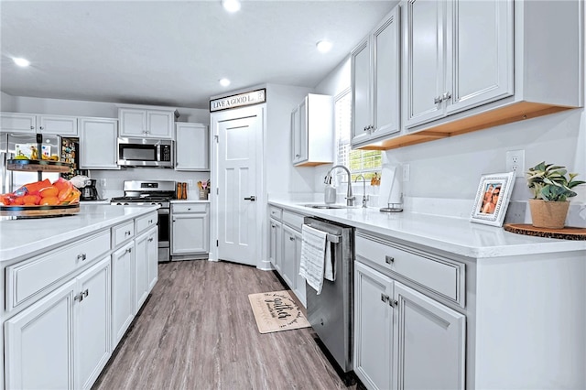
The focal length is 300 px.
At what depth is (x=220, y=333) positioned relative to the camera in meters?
2.29

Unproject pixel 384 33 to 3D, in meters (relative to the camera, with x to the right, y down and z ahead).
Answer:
(0.59, -1.05, 1.96)

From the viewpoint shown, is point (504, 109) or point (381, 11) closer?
point (504, 109)

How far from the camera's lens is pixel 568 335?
1.03 metres

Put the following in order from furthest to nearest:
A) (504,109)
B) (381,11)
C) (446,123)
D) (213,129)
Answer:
(213,129), (381,11), (446,123), (504,109)

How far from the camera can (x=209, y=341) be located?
217 centimetres

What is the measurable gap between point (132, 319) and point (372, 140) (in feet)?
7.42

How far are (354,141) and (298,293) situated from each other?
1.44m

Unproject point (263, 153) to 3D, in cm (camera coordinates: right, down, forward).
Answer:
(-41, -57, 414)

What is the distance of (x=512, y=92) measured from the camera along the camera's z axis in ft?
3.73

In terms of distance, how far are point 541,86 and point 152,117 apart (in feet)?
16.0

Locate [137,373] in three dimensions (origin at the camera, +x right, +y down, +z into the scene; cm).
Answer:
(-92, 106, 179)

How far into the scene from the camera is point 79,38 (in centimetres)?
290

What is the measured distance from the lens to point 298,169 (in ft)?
14.0

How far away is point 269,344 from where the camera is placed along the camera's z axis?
2.14 metres

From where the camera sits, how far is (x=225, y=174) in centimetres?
450

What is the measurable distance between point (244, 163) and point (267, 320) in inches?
94.7

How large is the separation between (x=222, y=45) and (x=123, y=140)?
2.62 m

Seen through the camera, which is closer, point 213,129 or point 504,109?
point 504,109

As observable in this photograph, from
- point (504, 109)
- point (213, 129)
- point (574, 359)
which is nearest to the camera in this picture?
point (574, 359)

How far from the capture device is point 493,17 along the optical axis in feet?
3.92

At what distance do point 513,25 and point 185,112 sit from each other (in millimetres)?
5152

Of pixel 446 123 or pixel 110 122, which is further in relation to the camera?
pixel 110 122
